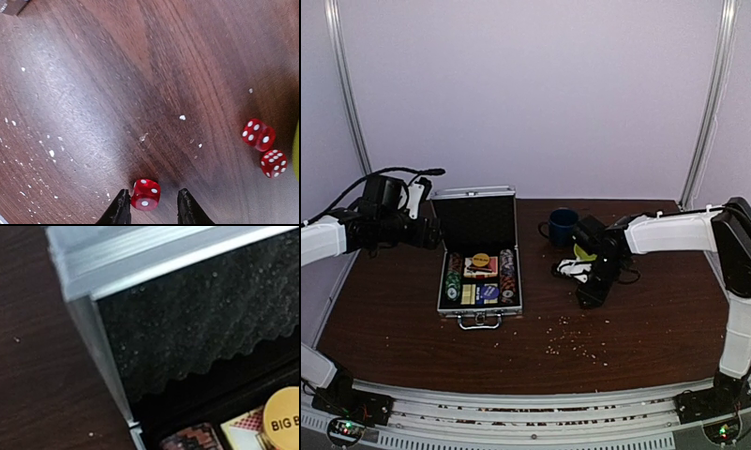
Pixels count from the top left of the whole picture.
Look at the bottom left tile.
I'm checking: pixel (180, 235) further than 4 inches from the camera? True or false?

false

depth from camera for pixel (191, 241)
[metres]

0.062 metres

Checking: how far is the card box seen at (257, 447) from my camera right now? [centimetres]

24.9 centimetres

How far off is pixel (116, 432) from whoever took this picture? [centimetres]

28.6 centimetres

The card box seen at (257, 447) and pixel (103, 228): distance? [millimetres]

225 millimetres

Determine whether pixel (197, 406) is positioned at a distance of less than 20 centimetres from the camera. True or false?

false

